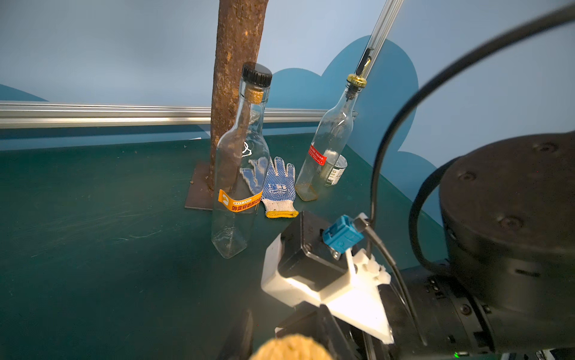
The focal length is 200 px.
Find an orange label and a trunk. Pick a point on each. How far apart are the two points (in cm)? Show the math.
Orange label: at (236, 205), depth ≈ 25.9 cm
Trunk: at (242, 14), depth ≈ 22.9 cm
Gap across the image ≈ 20.6 cm
Depth gap = 25.9 − 22.9 = 3.0 cm
Distance = √(gap across the image² + depth gap²) = √(20.6² + 3.0²) = 20.8 cm
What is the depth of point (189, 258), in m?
0.320
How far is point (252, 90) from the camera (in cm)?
19.2
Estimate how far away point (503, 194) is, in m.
0.081
